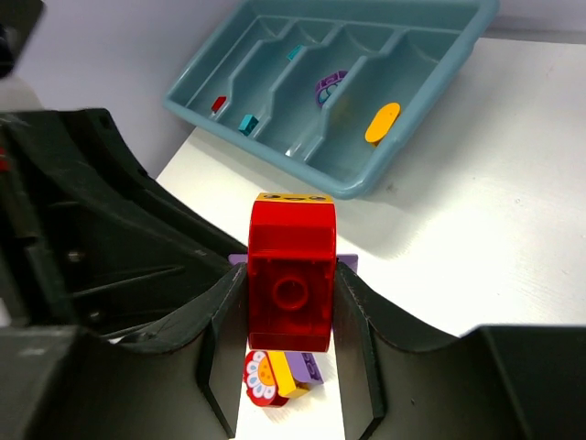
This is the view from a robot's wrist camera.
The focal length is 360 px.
1. What's nearer the camera in this picture, pixel (565, 190) or pixel (175, 212)?
pixel (175, 212)
2. What's nearer the camera in this picture, pixel (382, 146) or pixel (363, 302)?
pixel (363, 302)
3. What's nearer the camera in this picture, pixel (461, 379) or pixel (325, 422)?
pixel (461, 379)
4. What's the camera's distance to pixel (508, 182) in mm? Number only.
390
5. Please compute the straight-line distance between pixel (363, 302) and pixel (508, 182). (in mm) Number only.
371
6. Find the real distance, not the image one, between pixel (461, 379) and pixel (175, 212). (in mm) Number only.
162
